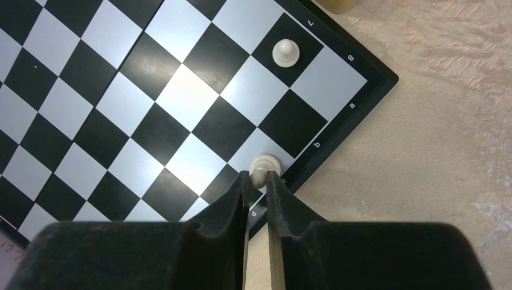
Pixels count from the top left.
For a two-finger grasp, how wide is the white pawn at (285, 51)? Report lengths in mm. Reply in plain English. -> Somewhere near 16 mm.
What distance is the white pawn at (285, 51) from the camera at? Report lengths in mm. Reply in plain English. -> The white pawn at (285, 51) sits about 150 mm away.
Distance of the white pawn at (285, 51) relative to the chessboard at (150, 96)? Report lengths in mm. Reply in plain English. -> My estimate is 93 mm.
